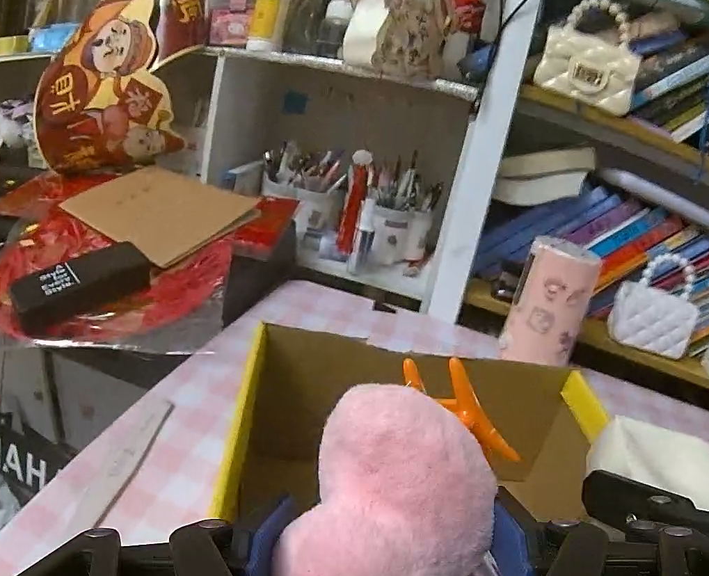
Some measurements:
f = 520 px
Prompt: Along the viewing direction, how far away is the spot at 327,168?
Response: About 88.8 centimeters.

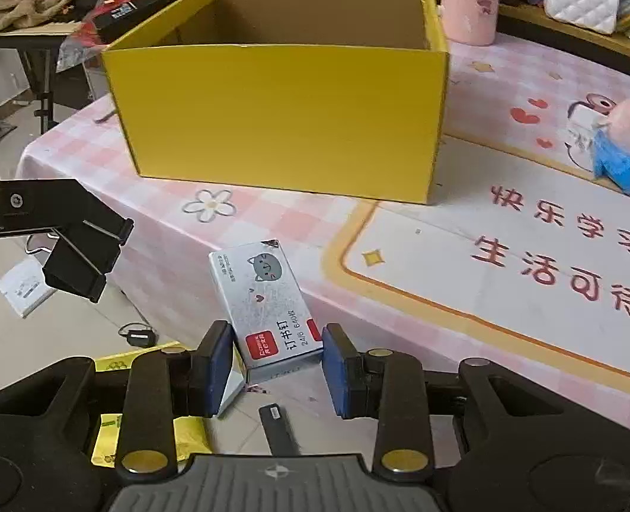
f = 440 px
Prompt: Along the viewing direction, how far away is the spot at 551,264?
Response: About 28.3 centimeters.

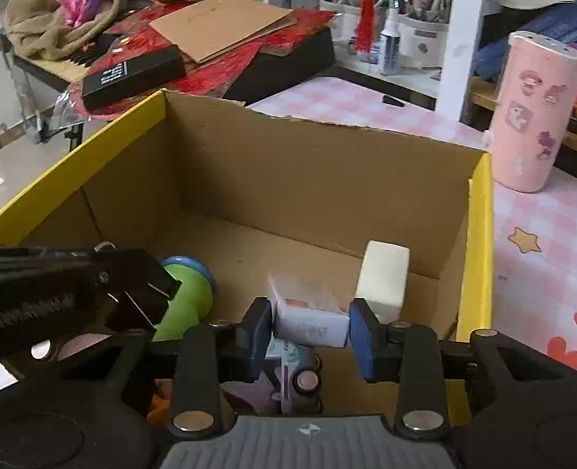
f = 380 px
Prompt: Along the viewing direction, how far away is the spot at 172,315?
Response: About 22.7 centimeters.

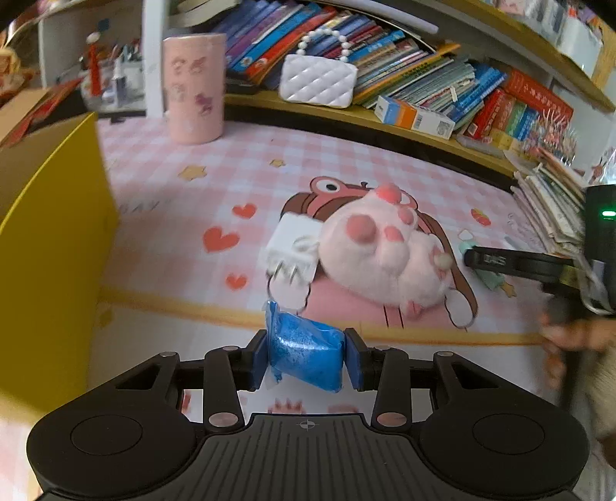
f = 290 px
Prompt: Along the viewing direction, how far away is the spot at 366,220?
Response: About 19.1 centimeters.

